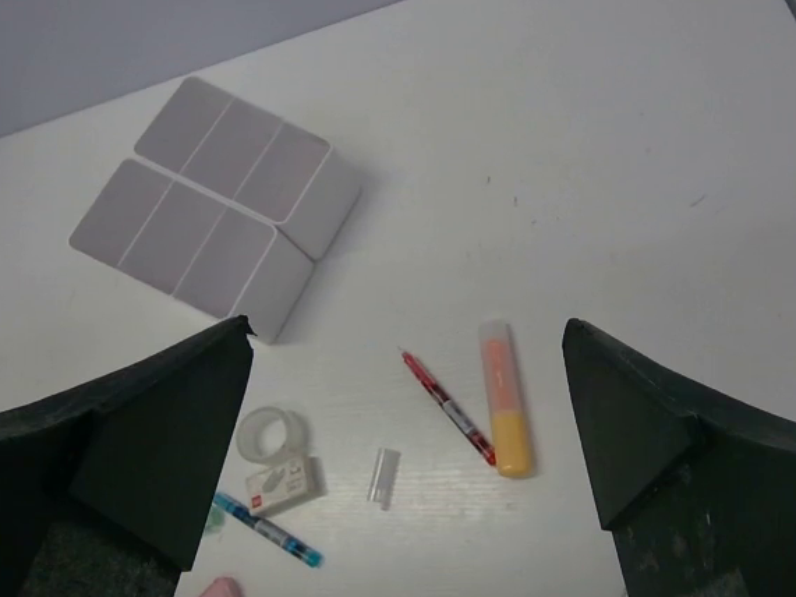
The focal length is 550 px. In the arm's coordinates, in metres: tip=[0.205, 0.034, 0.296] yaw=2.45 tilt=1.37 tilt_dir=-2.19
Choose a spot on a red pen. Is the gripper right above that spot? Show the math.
Red pen: at (418, 370)
Going straight down, the gripper lands at: (559, 466)
Gap right in the image ~ -0.103 m
Gap up in the image ~ 0.077 m
Image right, in the arm's axes = (cos(yaw), sin(yaw)) = (cos(2.45), sin(2.45)) = (-0.770, 0.638)
Image up, in the arm's axes = (-sin(yaw), cos(yaw)) = (-0.638, -0.770)
Move = gap right * image right + gap up * image up = -0.103 * (-0.770, 0.638) + 0.077 * (-0.638, -0.770) = (0.030, -0.125) m
Goal = tip + move = (0.205, 0.034) + (0.030, -0.125) = (0.235, -0.091) m
Distance to move = sqrt(0.030**2 + (-0.125)**2) = 0.129 m
Lined up (within 0.02 m)? 0.129 >= 0.02, so no
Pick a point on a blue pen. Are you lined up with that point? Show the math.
Blue pen: at (233, 507)
Going straight down, the gripper lands at: (559, 466)
Gap right in the image ~ -0.264 m
Gap up in the image ~ -0.023 m
Image right, in the arm's axes = (cos(yaw), sin(yaw)) = (cos(2.45), sin(2.45)) = (-0.770, 0.638)
Image up, in the arm's axes = (-sin(yaw), cos(yaw)) = (-0.638, -0.770)
Move = gap right * image right + gap up * image up = -0.264 * (-0.770, 0.638) + (-0.023) * (-0.638, -0.770) = (0.218, -0.151) m
Goal = tip + move = (0.205, 0.034) + (0.218, -0.151) = (0.423, -0.117) m
Distance to move = sqrt(0.218**2 + (-0.151)**2) = 0.265 m
Lined up (within 0.02 m)? 0.265 >= 0.02, so no
